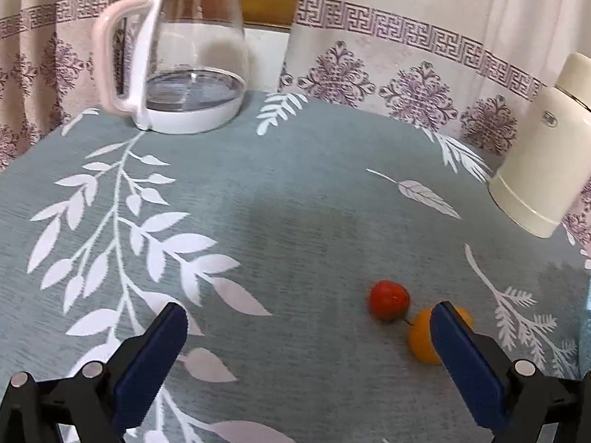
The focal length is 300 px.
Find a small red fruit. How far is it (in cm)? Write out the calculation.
Location: (389, 299)
Endpoints: (382, 320), (395, 282)
Size in the image = √((395 − 382)² + (320 − 282)²) = 40 px
True size ≈ 2.6 cm
Distance from the camera = focal length × true size ÷ size in the image = 300 × 2.6 ÷ 40 = 19.5 cm
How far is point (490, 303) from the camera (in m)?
0.214
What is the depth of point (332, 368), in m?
0.159
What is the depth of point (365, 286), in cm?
20.8
